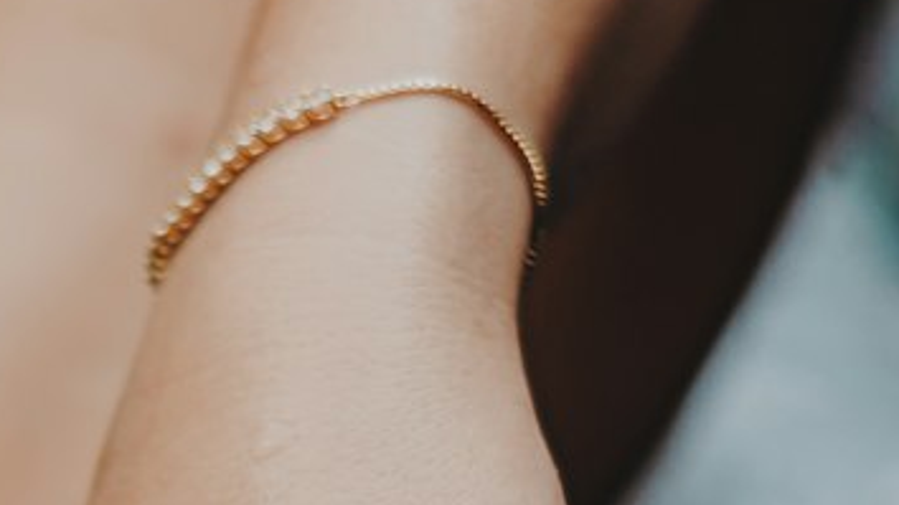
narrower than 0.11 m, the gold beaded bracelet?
yes
